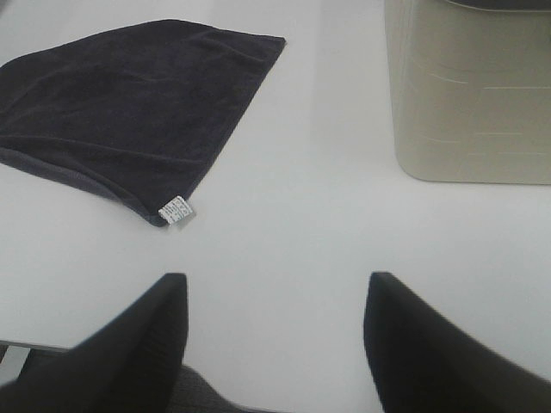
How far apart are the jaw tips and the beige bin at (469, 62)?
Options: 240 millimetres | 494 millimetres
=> 240 millimetres
